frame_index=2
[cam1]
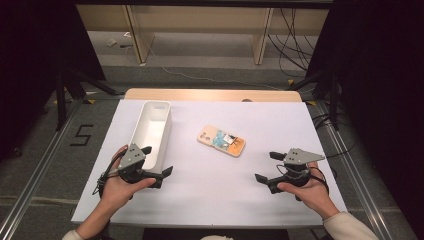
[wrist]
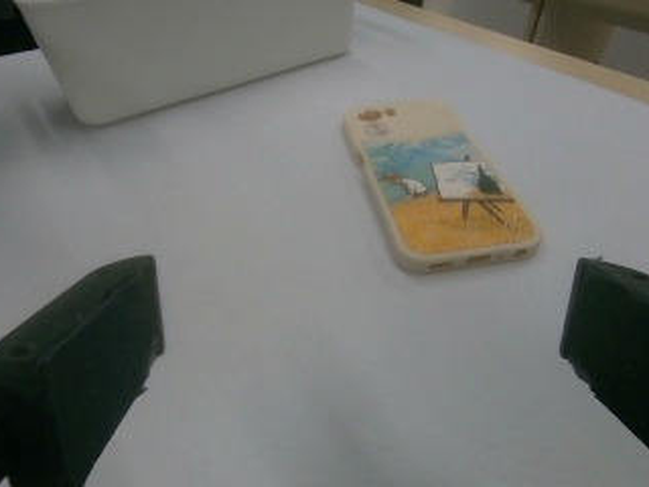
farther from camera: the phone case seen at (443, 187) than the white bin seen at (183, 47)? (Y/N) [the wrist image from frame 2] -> N.
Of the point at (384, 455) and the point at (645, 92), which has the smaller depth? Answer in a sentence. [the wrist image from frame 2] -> Of the point at (384, 455) and the point at (645, 92), the one in front from the camera's view is the point at (384, 455).
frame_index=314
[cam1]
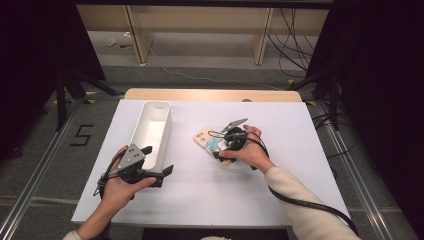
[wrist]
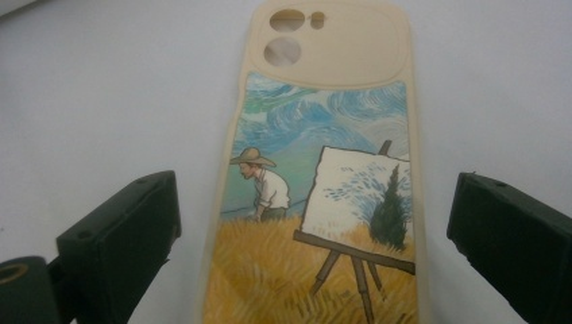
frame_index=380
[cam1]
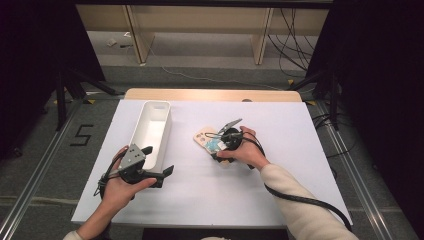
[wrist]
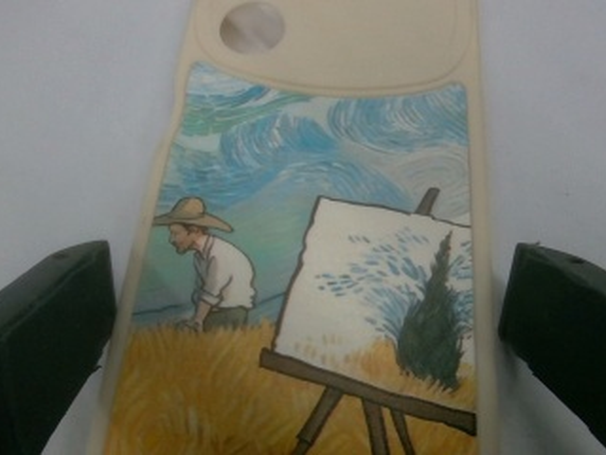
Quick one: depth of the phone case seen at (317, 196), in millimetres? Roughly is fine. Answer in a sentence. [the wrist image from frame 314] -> By my estimate, the phone case seen at (317, 196) is 114mm from the camera.
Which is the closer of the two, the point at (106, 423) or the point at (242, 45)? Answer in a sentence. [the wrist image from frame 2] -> Checking the point at (106, 423) against the point at (242, 45), the one with less depth is the point at (106, 423).
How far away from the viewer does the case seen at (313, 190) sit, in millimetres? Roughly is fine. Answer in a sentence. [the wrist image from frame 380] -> The case seen at (313, 190) lies at roughly 103mm from the camera.
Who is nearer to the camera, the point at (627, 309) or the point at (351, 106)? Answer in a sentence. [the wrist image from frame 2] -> Of the two, the point at (627, 309) and the point at (351, 106), the one nearest the camera is the point at (627, 309).
